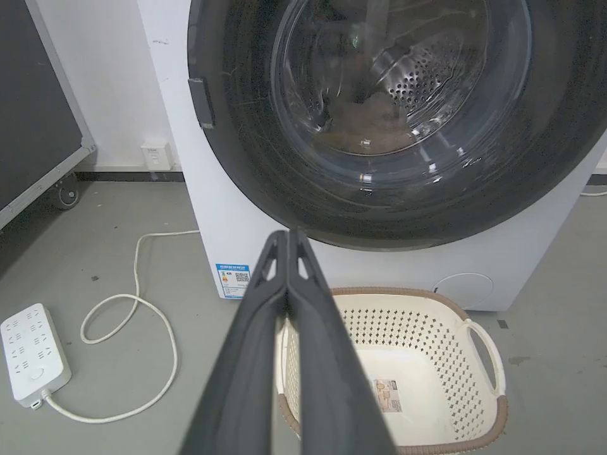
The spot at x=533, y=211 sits 48.5 centimeters from the camera.
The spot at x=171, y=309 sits 71.6 centimeters from the camera.
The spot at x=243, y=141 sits 41.7 centimeters from the camera.
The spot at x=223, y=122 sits 39.7 centimeters from the camera.
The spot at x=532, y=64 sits 34.0 centimeters from the camera.
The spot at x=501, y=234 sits 52.0 centimeters from the camera.
